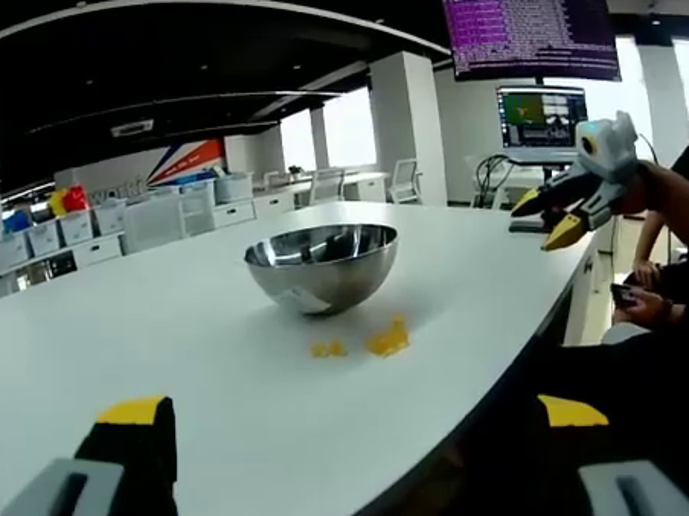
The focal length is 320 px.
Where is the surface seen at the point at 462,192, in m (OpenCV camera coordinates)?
(1.915, -1.059, 4.910)

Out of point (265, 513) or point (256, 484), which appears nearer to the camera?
point (265, 513)

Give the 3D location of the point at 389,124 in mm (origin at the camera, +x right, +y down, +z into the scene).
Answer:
(682, -2054, 4609)

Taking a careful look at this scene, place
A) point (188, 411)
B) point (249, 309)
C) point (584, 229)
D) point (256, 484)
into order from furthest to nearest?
point (249, 309) > point (584, 229) > point (188, 411) > point (256, 484)

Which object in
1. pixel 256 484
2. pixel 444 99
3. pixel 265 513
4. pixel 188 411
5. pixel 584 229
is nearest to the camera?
pixel 265 513

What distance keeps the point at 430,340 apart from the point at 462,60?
100.0cm

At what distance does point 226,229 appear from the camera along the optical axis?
122.4 centimetres

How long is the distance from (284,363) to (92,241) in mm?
2361

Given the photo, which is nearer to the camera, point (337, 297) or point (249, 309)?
point (337, 297)

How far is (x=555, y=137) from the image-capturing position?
0.88 m

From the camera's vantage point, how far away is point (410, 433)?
205 millimetres

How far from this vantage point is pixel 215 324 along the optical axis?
411 millimetres

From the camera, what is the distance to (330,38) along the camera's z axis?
138.87 inches

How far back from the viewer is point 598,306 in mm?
1602

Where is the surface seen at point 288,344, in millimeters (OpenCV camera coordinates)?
(-63, 97, 349)

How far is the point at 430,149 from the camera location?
4.63m

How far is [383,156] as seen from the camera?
4.87 m

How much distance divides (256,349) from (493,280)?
33.7 cm

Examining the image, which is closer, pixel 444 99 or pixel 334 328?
pixel 334 328

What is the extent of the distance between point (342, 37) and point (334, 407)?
4534 millimetres

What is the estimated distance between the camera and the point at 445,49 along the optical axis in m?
4.01

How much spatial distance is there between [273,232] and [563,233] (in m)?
0.85

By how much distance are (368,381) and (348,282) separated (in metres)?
0.11
